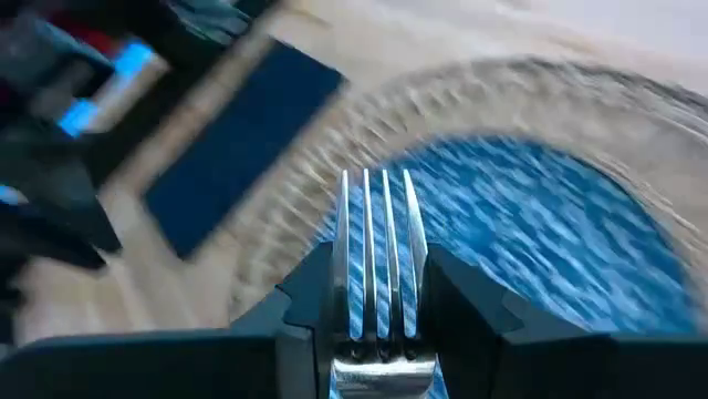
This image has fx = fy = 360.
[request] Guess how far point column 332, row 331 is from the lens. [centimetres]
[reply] 6.8 cm
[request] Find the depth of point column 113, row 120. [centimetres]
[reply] 45.7 cm
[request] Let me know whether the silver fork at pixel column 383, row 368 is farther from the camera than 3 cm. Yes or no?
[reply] Yes
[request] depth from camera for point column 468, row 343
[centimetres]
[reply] 6.7 cm
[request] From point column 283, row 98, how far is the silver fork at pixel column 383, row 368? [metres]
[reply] 0.341 m
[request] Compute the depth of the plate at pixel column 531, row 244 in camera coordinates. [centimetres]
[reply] 21.3 cm
